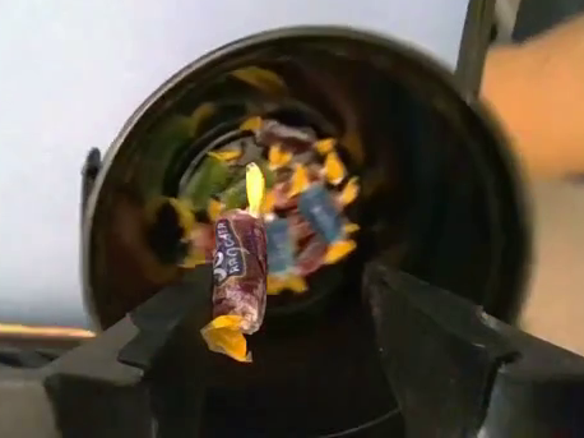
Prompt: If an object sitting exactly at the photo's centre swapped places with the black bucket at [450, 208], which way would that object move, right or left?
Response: right

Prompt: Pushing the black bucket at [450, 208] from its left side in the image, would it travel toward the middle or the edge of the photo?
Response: the edge

